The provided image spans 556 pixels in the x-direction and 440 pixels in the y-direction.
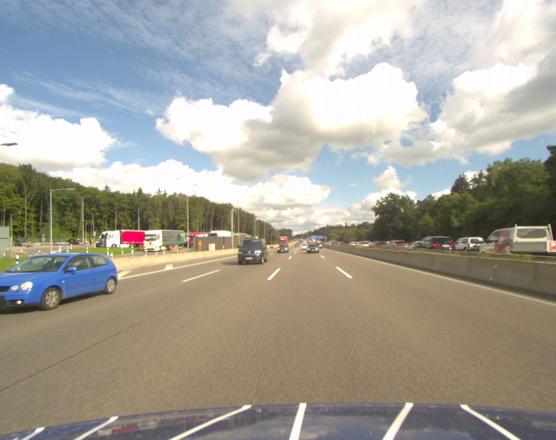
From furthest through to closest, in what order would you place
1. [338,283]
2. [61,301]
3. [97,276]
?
[338,283]
[97,276]
[61,301]

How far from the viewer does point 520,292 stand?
27.4ft

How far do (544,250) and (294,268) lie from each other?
12439 mm

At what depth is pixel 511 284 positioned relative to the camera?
8901 millimetres

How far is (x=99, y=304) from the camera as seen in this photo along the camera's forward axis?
31.8 feet

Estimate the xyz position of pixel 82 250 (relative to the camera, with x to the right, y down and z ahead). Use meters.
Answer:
(-32.74, 5.51, 56.03)

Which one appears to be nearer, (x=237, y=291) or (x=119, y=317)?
(x=119, y=317)

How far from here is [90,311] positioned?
338 inches

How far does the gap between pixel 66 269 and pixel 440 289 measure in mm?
12033

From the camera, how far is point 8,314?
8678 millimetres

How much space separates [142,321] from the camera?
7.25 meters

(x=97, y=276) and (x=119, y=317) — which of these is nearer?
(x=119, y=317)

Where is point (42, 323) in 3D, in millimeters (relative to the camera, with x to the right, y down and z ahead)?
(-5328, 2398, 7478)

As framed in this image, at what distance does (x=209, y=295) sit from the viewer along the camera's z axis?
34.4 feet

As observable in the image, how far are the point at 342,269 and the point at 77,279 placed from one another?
12.8 m

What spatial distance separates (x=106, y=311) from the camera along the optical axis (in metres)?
8.58

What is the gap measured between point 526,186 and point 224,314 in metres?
62.1

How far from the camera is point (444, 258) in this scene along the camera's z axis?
13.7 m

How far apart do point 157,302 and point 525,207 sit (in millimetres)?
60230

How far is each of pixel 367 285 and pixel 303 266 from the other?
977 centimetres

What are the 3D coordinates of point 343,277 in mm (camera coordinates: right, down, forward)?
(3010, 2649, 13824)

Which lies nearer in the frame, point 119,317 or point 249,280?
point 119,317

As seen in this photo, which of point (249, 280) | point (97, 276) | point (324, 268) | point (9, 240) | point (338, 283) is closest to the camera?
point (97, 276)
